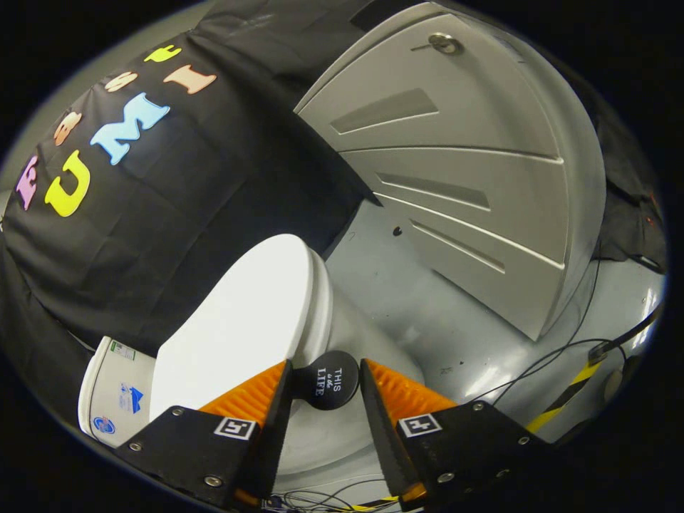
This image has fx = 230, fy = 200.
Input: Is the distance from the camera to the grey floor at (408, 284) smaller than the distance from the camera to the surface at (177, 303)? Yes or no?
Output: yes
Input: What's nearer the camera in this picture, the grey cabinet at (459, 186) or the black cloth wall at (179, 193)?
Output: the grey cabinet
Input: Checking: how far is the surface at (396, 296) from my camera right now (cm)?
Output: 68.2 centimetres
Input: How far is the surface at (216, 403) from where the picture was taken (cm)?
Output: 7.7 centimetres
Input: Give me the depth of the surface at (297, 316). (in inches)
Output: 6.7 inches
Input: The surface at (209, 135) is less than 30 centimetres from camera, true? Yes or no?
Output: no
